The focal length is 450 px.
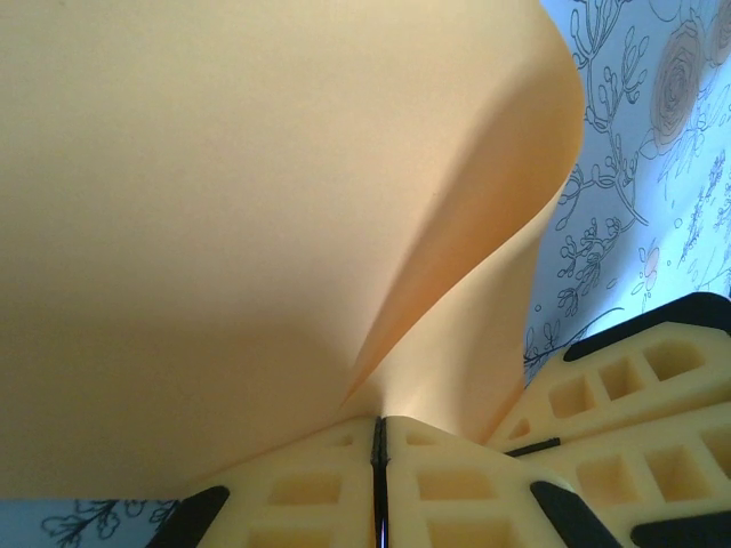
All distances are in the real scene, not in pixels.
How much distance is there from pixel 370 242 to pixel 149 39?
4.3 centimetres

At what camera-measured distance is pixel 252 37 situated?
56mm

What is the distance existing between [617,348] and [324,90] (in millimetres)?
92

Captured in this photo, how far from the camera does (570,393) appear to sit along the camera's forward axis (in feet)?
0.36

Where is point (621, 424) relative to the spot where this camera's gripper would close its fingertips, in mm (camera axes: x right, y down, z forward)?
(52, -3, 0)

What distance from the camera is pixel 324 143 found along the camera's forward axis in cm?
6.7

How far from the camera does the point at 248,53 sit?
0.06 metres

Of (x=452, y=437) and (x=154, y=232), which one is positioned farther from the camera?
(x=452, y=437)

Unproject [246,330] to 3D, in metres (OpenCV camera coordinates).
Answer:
(-0.018, 0.008, 0.067)

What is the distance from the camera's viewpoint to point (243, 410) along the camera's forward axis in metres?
0.07

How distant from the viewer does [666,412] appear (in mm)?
91

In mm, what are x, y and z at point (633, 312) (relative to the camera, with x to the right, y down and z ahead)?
(106, 15, 178)

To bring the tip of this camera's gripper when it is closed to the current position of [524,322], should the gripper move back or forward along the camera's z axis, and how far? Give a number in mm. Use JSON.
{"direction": "forward", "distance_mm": 26}

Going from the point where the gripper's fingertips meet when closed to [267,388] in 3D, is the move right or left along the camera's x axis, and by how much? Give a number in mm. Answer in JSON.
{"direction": "left", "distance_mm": 18}

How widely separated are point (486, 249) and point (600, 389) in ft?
0.14

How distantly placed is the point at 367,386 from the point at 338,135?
48 mm

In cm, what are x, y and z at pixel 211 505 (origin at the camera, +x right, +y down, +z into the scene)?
(-2.1, 3.0, 5.8)

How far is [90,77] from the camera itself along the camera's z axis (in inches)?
1.83

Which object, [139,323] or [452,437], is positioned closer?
[139,323]

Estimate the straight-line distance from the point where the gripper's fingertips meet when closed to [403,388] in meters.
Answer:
0.01

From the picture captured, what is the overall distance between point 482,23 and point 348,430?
0.261ft

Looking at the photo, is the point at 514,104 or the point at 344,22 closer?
the point at 344,22

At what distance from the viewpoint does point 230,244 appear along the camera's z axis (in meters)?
0.06

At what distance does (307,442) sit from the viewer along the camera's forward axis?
7.7 cm

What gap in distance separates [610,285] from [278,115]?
138 millimetres
